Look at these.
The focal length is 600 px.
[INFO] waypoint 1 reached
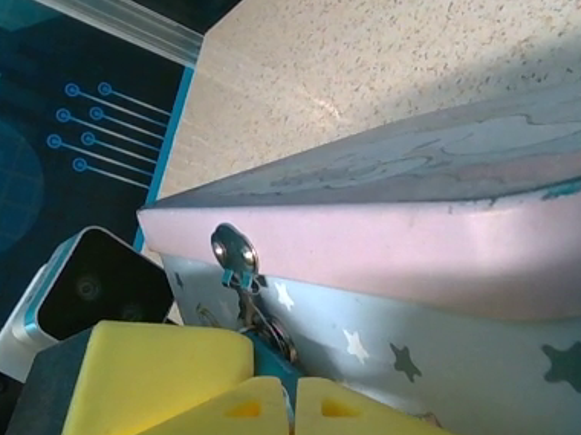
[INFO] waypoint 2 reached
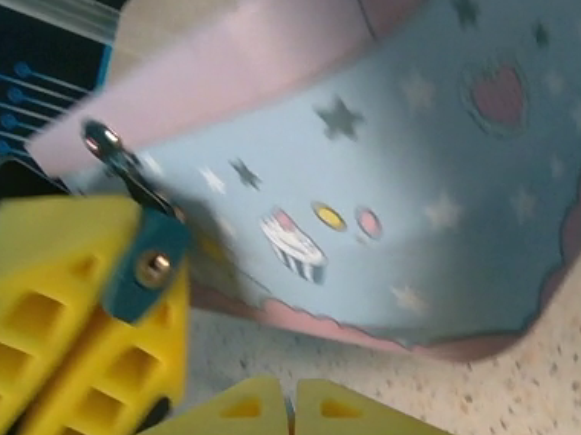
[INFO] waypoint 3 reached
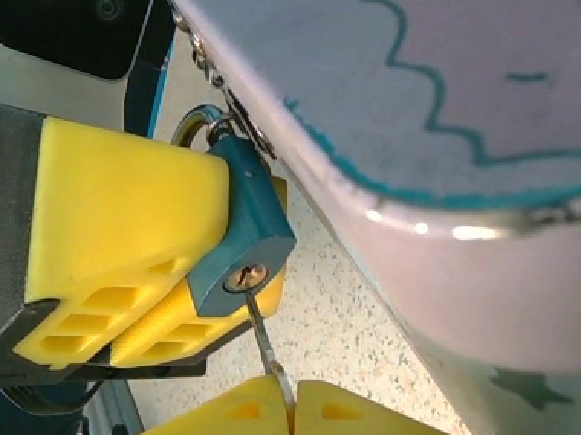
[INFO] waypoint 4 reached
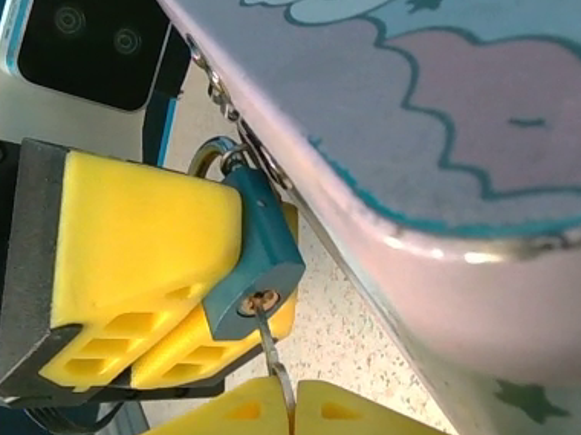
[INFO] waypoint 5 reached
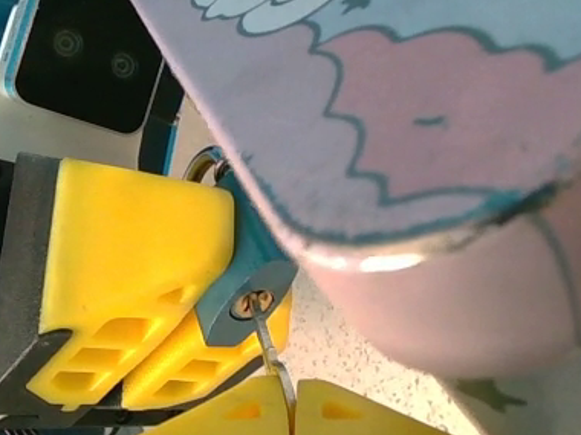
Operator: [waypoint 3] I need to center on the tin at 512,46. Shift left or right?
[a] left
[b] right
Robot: b
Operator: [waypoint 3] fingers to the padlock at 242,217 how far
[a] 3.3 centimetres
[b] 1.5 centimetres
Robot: a
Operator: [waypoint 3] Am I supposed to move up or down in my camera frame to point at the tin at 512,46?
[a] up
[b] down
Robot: a
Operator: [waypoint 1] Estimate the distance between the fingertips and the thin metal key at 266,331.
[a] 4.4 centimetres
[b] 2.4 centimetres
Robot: a
